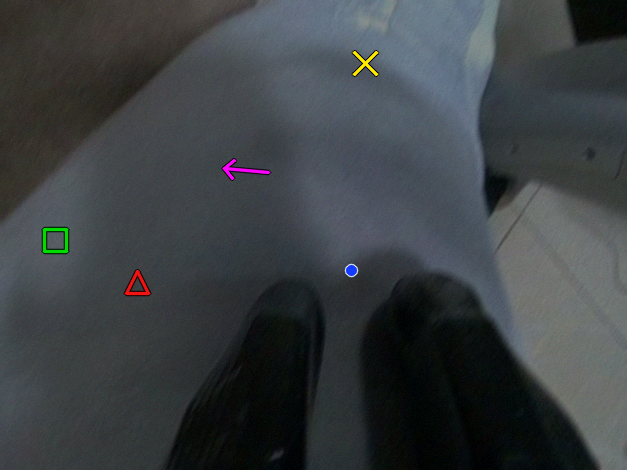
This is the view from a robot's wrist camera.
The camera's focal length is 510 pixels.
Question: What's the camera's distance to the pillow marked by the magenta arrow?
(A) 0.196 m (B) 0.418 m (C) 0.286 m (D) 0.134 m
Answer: D

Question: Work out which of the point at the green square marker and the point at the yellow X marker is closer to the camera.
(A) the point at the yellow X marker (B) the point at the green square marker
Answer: B

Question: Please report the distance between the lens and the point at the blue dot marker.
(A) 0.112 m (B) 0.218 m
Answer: A

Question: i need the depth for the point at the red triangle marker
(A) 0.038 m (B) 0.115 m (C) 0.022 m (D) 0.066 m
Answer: B

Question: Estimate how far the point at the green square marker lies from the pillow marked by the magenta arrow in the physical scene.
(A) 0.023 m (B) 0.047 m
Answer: B

